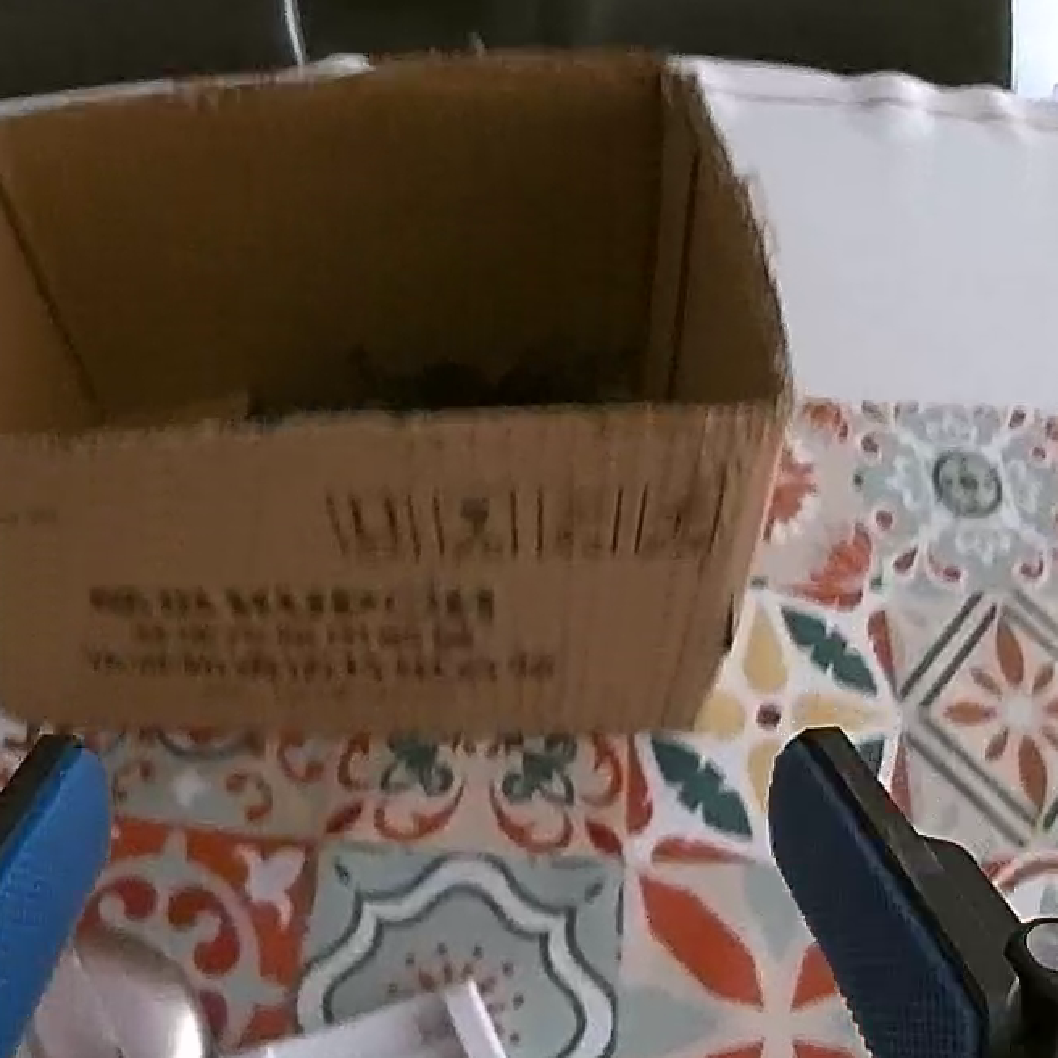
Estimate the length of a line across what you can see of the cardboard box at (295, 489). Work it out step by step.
Physical span ~ 19.7 cm
Edge pixels: (284, 77), (302, 729)
Apparent span = sqrt((302 - 284)**2 + (729 - 77)**2) = 652 px
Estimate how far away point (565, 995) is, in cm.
24.9
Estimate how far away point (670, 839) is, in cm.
27.7
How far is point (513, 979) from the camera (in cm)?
25.4
